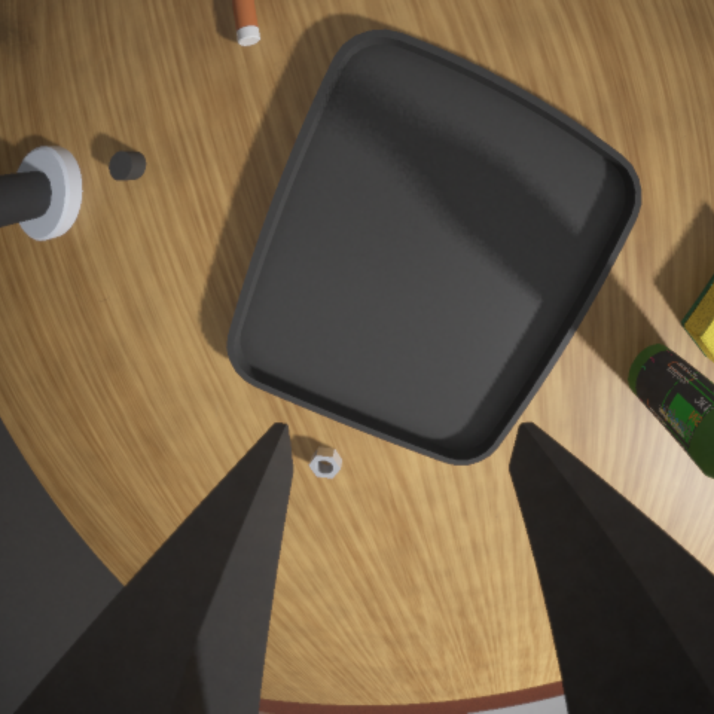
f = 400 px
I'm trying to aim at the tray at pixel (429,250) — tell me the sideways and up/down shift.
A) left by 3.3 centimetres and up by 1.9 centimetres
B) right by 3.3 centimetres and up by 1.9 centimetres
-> B
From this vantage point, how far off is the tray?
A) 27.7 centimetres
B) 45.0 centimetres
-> A
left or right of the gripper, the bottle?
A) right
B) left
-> A
